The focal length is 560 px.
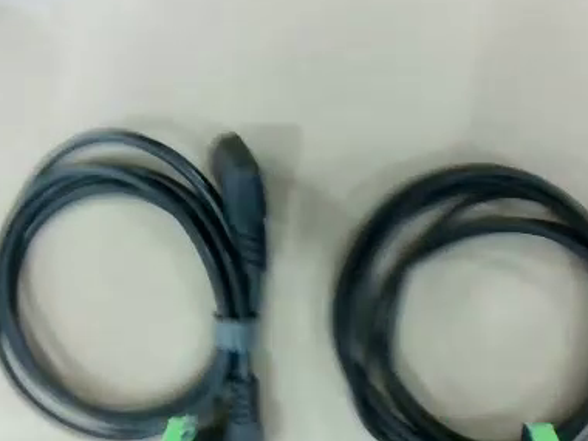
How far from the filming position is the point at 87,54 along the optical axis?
10.42 inches

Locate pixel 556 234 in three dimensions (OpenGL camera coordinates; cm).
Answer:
(10.6, -0.5, -20.9)

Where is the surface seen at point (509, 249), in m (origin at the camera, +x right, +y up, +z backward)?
(0.091, -0.012, -0.223)

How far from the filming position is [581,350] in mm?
217

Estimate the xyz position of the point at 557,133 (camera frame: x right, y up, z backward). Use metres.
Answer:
(0.110, 0.038, -0.215)

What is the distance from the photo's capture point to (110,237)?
266mm

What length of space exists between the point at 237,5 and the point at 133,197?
0.10m

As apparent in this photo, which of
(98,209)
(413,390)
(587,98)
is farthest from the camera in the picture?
(98,209)

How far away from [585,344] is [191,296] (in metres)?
0.18

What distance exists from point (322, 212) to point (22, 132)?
0.557 feet

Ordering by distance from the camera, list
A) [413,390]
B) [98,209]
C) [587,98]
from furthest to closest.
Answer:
[98,209]
[413,390]
[587,98]

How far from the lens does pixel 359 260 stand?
0.23 metres

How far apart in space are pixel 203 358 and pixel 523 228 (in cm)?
15.7

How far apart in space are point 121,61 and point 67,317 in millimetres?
134

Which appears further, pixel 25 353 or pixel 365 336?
pixel 25 353

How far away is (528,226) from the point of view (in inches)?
8.35

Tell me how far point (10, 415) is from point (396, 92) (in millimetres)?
280

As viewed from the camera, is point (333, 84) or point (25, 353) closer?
point (333, 84)

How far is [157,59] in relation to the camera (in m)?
0.26

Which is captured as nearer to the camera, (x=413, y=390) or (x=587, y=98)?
(x=587, y=98)

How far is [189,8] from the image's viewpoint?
0.821 feet

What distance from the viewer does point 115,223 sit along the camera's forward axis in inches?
10.44

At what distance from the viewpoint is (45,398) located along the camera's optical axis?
0.28 metres
